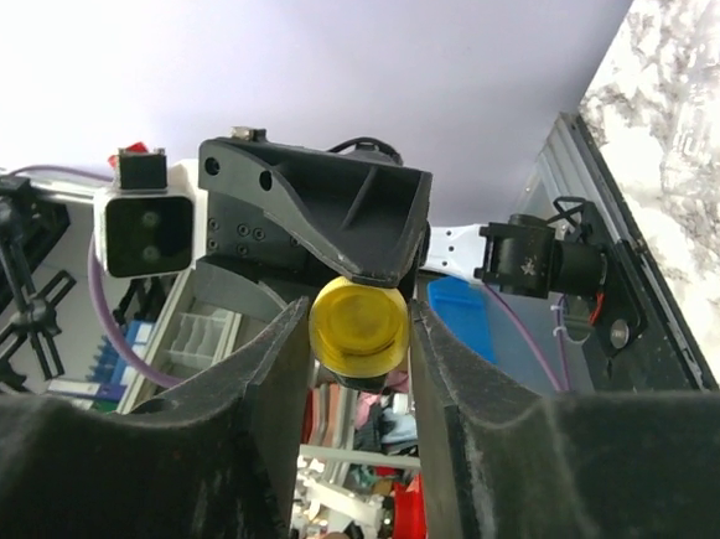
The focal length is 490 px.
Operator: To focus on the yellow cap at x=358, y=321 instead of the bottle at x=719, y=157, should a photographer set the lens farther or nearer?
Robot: nearer
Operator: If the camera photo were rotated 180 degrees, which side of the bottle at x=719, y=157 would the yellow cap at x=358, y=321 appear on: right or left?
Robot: right
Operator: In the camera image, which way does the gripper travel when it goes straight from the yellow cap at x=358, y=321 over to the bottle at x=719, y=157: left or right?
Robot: right
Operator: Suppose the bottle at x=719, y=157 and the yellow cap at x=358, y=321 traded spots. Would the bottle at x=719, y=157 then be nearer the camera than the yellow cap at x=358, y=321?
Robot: yes
